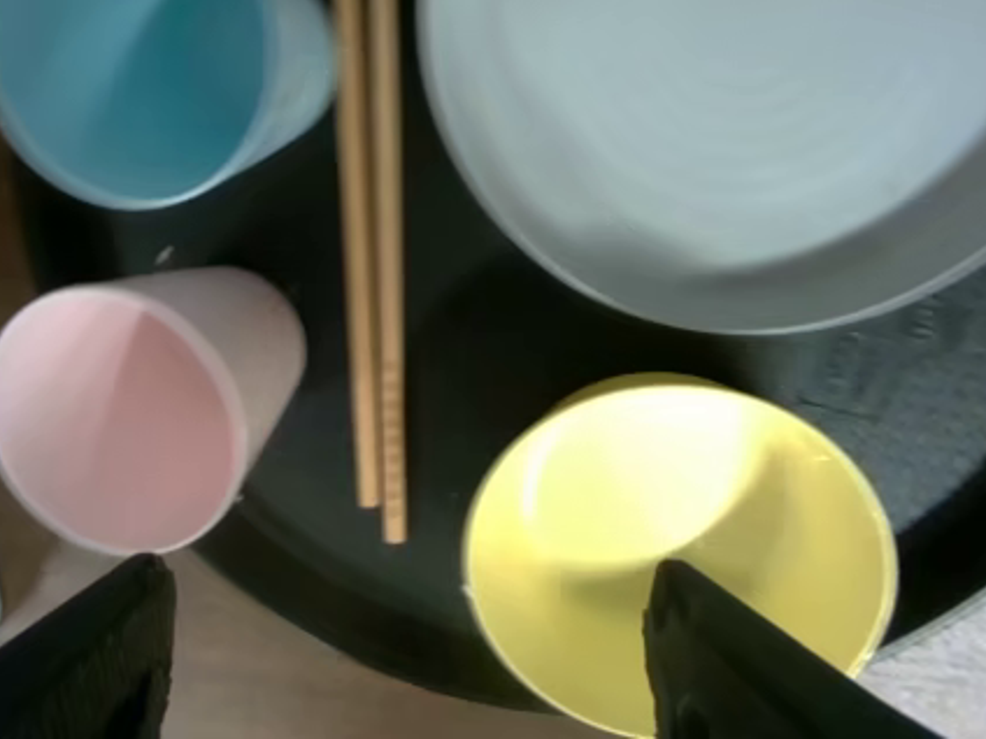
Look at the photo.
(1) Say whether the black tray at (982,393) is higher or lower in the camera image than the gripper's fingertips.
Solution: higher
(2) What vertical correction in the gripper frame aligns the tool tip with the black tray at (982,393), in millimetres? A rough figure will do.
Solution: down by 48 mm
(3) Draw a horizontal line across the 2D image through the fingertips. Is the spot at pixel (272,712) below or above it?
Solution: below
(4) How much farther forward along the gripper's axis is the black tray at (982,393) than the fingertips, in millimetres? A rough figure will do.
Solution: 133 mm
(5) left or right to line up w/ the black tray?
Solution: right
